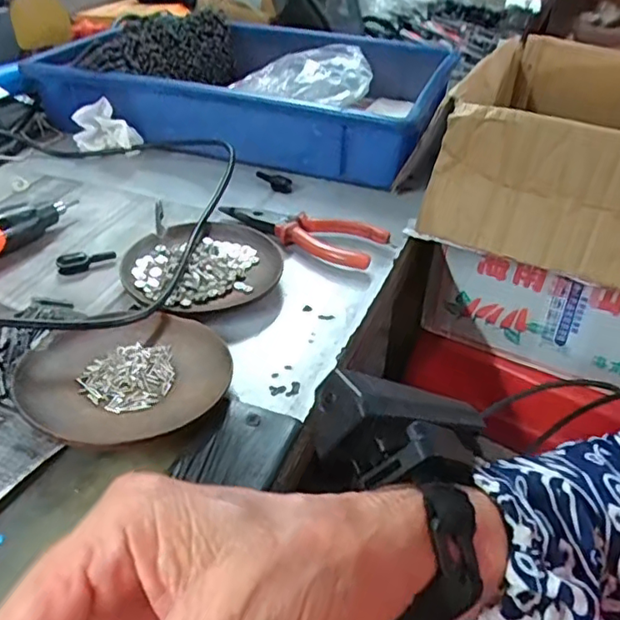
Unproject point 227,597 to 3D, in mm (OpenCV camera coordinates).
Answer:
(-21, 73, 150)

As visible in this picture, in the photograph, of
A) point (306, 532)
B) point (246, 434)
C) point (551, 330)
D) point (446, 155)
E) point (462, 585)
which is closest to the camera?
point (306, 532)

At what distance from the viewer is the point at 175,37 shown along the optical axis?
67.5 cm

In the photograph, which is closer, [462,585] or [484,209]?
[462,585]

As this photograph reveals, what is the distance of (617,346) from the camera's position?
512mm

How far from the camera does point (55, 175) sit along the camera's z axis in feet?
1.877

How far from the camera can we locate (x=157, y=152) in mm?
613

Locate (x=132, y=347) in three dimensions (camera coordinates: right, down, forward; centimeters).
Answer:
(-10.9, 2.3, 36.0)

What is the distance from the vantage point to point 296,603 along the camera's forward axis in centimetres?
15.5

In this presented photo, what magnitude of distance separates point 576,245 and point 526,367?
0.180 meters

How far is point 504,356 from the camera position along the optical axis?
0.586 m

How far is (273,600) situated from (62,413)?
19.8cm

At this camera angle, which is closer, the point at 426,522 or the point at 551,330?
the point at 426,522

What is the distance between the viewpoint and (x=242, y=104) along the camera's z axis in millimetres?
564

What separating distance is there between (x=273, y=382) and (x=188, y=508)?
193mm

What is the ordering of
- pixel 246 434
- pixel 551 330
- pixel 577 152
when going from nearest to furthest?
pixel 246 434 → pixel 577 152 → pixel 551 330

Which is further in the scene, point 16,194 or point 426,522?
point 16,194

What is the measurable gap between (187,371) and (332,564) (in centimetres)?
20.1

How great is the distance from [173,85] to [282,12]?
0.325 meters

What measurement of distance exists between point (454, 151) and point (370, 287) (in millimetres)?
139

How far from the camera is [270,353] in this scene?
0.382 m

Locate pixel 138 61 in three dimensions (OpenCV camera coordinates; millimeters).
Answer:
(-179, -260, 617)

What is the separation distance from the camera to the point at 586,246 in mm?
432
